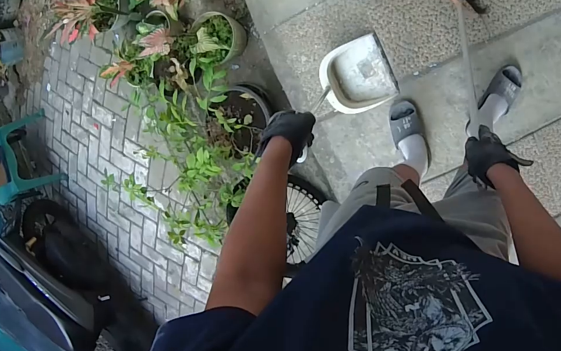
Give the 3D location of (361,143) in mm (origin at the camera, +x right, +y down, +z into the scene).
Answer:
(312, -122, 1358)

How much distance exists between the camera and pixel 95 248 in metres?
2.04

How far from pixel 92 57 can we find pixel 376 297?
2.10m

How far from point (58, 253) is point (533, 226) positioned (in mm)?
2232

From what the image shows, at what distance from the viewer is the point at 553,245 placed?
0.36 m

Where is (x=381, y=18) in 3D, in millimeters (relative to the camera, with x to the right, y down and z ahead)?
(358, -574, 1189)

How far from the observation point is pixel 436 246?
16.95 inches

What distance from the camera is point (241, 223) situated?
46.6 centimetres

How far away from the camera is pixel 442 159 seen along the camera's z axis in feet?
4.17

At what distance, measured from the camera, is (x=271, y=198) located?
0.49m

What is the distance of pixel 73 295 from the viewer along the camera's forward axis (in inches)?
70.13

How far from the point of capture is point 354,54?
124.7 cm

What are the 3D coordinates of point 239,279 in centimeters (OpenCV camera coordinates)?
(-5.2, 12.1, 40.7)

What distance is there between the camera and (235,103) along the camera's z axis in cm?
147.4
